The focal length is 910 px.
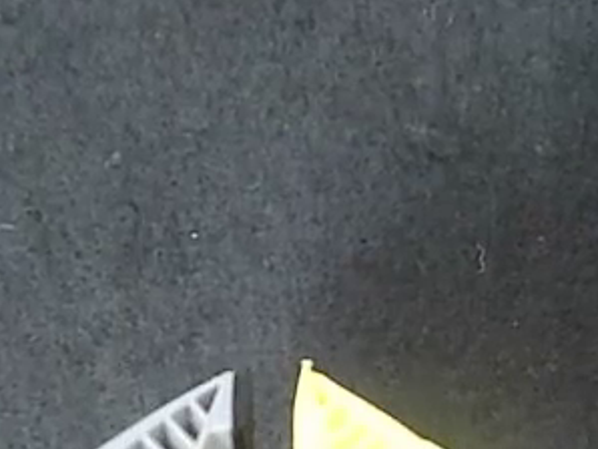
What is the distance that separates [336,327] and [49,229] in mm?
50

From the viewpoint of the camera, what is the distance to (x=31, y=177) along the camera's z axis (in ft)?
0.498

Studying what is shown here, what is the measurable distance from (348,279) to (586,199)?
0.130ft

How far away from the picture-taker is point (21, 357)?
15.3 centimetres

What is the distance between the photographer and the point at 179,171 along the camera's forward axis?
150mm

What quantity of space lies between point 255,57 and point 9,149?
0.144 feet

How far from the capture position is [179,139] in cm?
15.0

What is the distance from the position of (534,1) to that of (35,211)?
3.44 inches

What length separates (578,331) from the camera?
0.477ft

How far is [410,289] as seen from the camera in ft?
0.483

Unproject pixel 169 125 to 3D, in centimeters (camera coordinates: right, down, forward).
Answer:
(-2.1, -1.6, 15.0)

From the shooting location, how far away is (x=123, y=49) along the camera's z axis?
0.150 metres

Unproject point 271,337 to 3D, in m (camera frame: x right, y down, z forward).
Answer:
(-0.004, 0.019, 0.149)

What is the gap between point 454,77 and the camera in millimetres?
146

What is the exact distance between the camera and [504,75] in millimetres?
145

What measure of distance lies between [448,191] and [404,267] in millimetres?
14

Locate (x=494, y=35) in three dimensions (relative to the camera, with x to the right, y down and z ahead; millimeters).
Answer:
(31, -30, 145)

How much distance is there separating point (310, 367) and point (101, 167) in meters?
0.048
